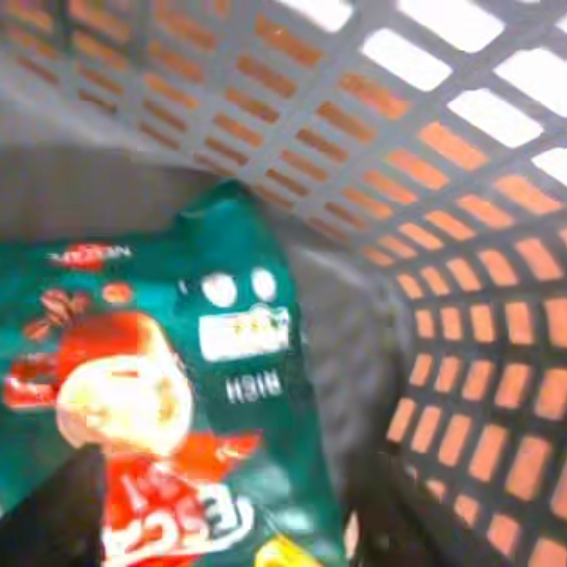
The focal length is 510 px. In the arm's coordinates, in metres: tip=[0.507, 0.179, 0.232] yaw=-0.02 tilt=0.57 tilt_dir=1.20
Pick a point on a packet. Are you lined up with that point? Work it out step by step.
Packet: at (114, 363)
Spot straight below the gripper: (176, 400)
Offset right in the picture ≈ -0.024 m
Offset up in the picture ≈ 0.015 m
Picture right, in the arm's axes = (cos(yaw), sin(yaw)) = (cos(-0.02), sin(-0.02)) = (1.000, -0.020)
Picture up, in the arm's axes = (-sin(yaw), cos(yaw)) = (0.020, 1.000)
Move = offset right × picture right + offset up × picture up = -0.024 × (1.000, -0.020) + 0.015 × (0.020, 1.000) = (-0.024, 0.015) m
Goal = tip + move = (0.507, 0.179) + (-0.024, 0.015) = (0.483, 0.194) m
Distance to move = √((-0.024)² + 0.015²) = 0.028 m
Lined up (within 0.02 m)? 0.028 ≥ 0.02, so no
